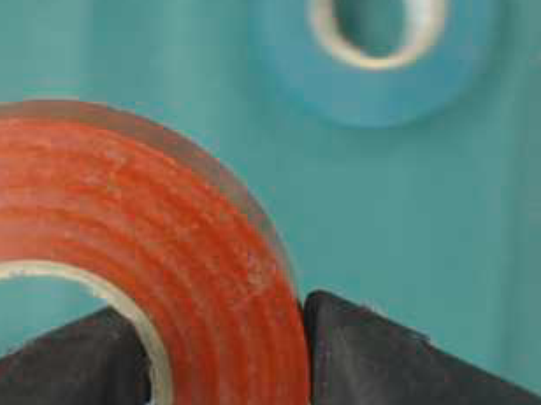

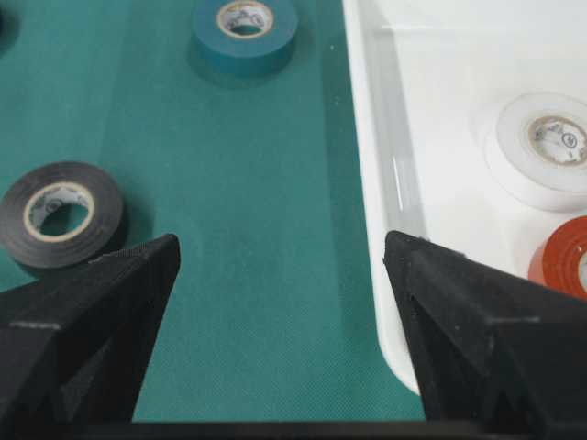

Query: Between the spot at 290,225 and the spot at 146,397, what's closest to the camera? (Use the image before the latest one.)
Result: spot at 146,397
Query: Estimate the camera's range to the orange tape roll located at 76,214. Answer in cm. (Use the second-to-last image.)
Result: 13.9
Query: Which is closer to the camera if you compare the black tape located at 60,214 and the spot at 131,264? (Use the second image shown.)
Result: spot at 131,264
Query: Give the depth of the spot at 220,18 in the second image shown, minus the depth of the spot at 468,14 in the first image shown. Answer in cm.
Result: 5.4
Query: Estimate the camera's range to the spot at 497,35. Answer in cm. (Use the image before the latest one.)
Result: 35.6
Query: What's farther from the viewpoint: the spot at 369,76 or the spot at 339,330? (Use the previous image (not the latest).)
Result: spot at 369,76
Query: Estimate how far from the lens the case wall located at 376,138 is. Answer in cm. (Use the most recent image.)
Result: 31.0
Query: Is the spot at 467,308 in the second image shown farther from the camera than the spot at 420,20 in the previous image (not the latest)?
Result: no
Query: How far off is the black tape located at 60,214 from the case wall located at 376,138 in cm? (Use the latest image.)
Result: 17.8
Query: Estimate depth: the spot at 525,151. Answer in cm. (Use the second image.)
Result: 33.6
